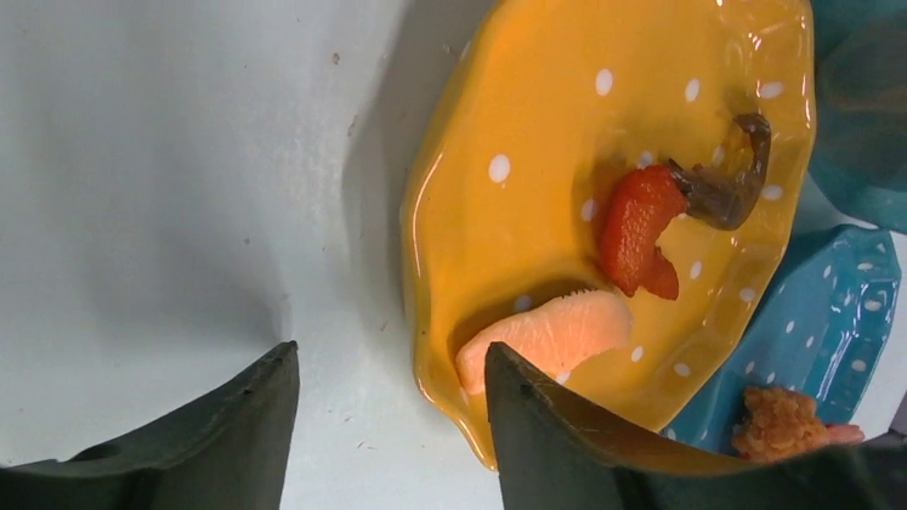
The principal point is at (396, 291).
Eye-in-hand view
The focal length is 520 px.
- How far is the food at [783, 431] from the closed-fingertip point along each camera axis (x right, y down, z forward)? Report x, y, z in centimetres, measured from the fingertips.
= (20.1, 5.3, 11.7)
